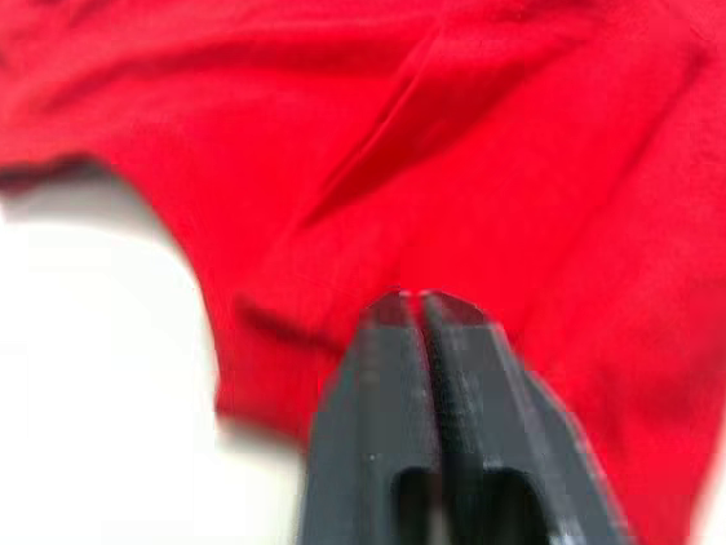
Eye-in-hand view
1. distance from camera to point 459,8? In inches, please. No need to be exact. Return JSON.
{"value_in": 5}
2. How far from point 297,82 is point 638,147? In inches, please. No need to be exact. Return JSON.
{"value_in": 3}
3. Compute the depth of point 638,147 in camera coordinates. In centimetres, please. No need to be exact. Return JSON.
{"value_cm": 12}
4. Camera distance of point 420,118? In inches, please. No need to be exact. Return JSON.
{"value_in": 5}
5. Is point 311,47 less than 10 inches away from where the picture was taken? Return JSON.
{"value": true}
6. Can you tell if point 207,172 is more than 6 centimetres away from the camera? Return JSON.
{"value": true}
